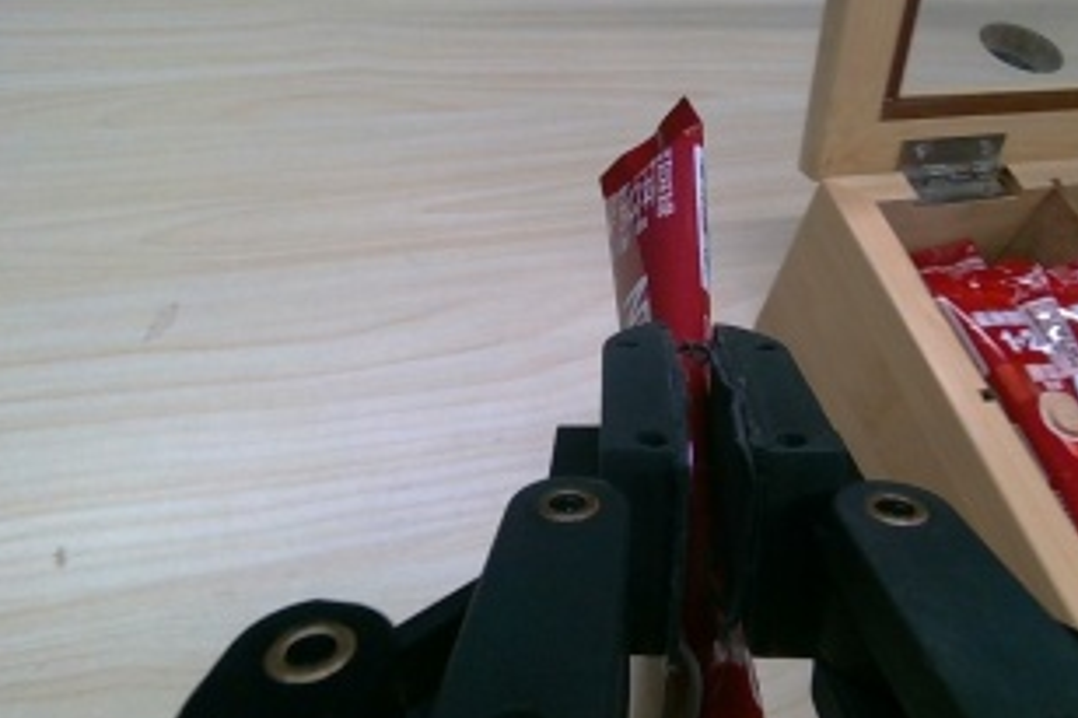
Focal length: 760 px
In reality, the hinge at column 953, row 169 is 1.9 centimetres wide.
